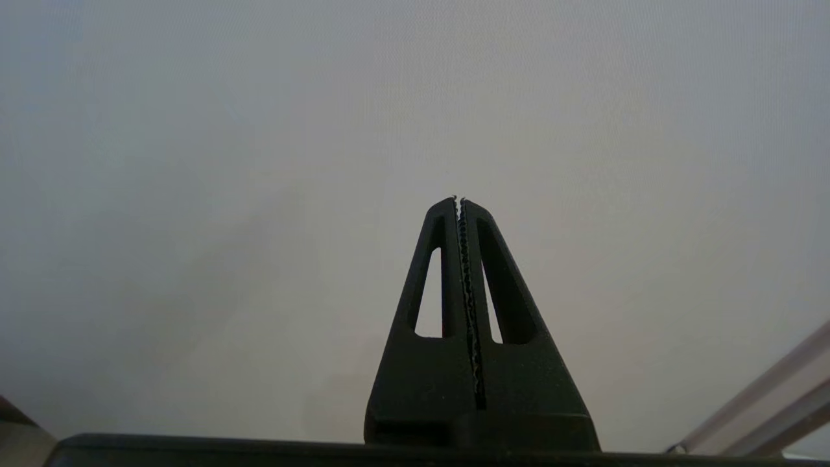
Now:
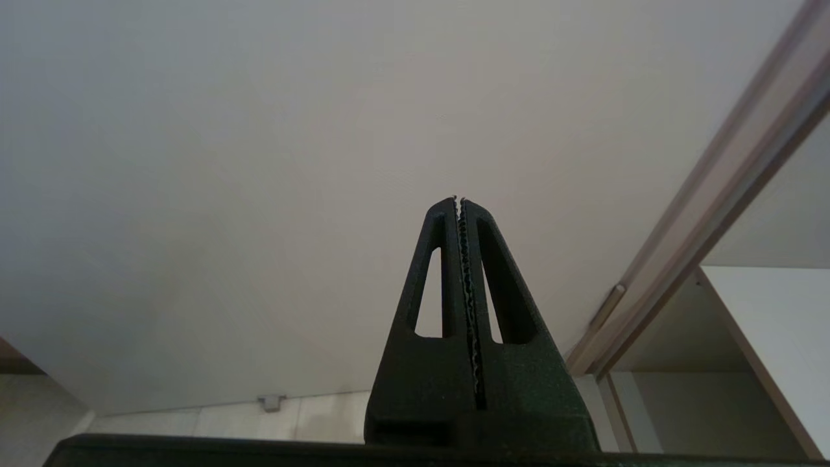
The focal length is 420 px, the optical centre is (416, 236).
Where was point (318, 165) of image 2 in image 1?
[360, 329]
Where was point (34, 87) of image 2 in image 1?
[85, 250]
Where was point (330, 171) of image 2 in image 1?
[371, 335]
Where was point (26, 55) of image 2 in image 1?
[81, 227]
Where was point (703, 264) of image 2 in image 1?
[785, 450]
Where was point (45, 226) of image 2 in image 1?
[82, 349]
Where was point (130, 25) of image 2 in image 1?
[181, 210]
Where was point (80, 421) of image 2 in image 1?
out of view
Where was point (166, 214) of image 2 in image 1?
[200, 351]
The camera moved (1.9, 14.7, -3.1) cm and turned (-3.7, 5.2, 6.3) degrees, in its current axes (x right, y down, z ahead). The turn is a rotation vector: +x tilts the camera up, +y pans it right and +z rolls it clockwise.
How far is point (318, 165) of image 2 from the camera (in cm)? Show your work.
Match in image 1: (360, 329)
Lens distortion: small
Corrected for the turn = (360, 329) rotated by (3.7, -5.2, -6.3) degrees = (331, 310)
Shift in y = 310 - 165 = 145 px
Pixels from centre = 310 - 236 = 74 px
Depth = (focal length * move down - pixels from centre * move ahead) / shift = (420 * 14.7 - 74 * (-3.1)) / 145 = (6174 - (-229.4)) / 145 = 6403.4 / 145 = 44.2 cm
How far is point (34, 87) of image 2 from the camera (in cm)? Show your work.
Match in image 1: (85, 250)
Lens distortion: small
Corrected for the turn = (85, 250) rotated by (3.7, -5.2, -6.3) degrees = (22, 264)
Shift in y = 264 - 87 = 177 px
Pixels from centre = 264 - 236 = 28 px
Depth = (focal length * move down - pixels from centre * move ahead) / shift = (420 * 14.7 - 28 * (-3.1)) / 177 = (6174 - (-86.8)) / 177 = 6260.8 / 177 = 35.4 cm
